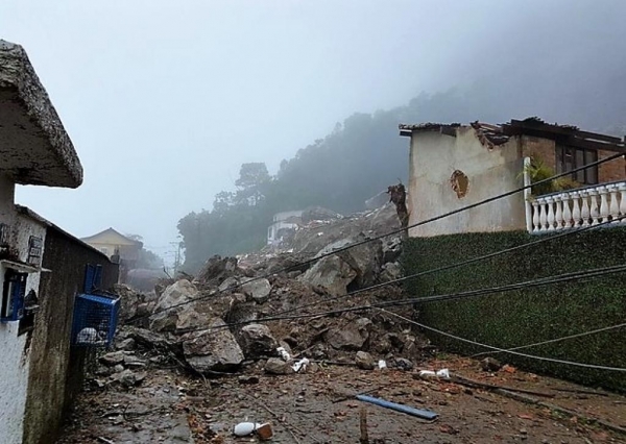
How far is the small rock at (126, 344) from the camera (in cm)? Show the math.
Endpoints: (117, 344), (135, 344)
Actual size ≈ 36.4 cm
Size in pixels = 135 - 117 = 18 px
Focal length ≈ 420 px
Distance = focal length * actual size / size in pixels = 420 * 36.4 / 18 = 849.3 cm
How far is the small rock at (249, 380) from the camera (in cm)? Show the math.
Endpoints: (238, 379), (259, 380)
Actual size ≈ 35.6 cm
Size in pixels = sqrt((259 - 238)^2 + (380 - 379)^2) = 21 px
Distance = focal length * actual size / size in pixels = 420 * 35.6 / 21 = 712.0 cm
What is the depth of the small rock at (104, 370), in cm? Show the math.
Endpoints: (95, 369), (111, 373)
Actual size ≈ 28.7 cm
Size in pixels = sqrt((111 - 95)^2 + (373 - 369)^2) = 16 px
Distance = focal length * actual size / size in pixels = 420 * 28.7 / 16 = 753.4 cm
